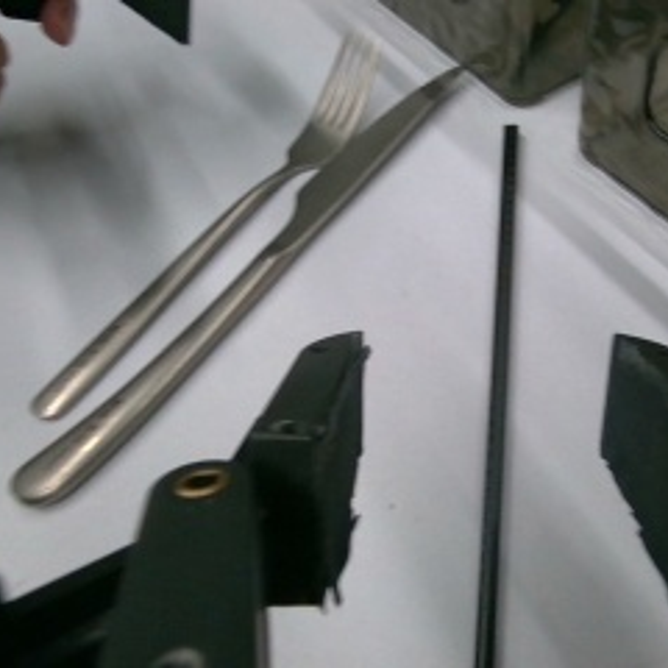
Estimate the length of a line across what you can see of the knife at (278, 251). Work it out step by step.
True size ≈ 22.9 cm
Edges: (26, 501), (461, 70)
Apparent size = √((461 − 26)² + (501 − 70)²) = 612 px
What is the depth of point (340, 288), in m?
0.21
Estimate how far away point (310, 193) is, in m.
0.24
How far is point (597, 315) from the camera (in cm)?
19.1
